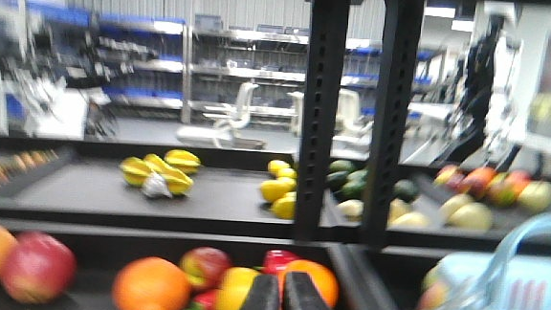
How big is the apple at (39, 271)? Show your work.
Actual size ≈ 9.3 cm
Edges: (8, 254), (67, 287)
Size in the image = √((67 − 8)² + (287 − 254)²) = 68 px
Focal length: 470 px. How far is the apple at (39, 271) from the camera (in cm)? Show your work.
Depth = focal length × actual size ÷ size in the image = 470 × 9.3 ÷ 68 = 64.3 cm
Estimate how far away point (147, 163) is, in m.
1.356
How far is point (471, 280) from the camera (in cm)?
51.3
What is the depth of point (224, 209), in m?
1.182
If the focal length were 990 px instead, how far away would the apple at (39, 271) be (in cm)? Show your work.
Depth = focal length × actual size ÷ size in the image = 990 × 9.3 ÷ 68 = 135.4 cm
